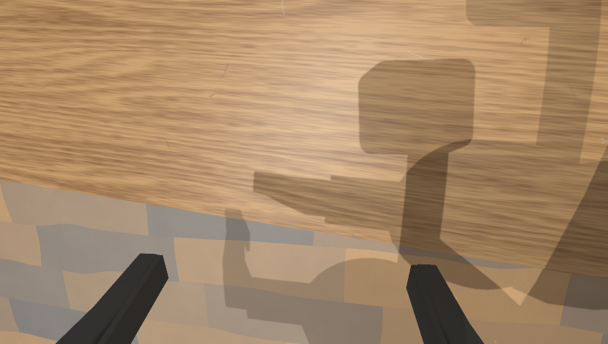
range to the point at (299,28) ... 16 centimetres
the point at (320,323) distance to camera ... 20 centimetres
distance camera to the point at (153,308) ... 22 centimetres
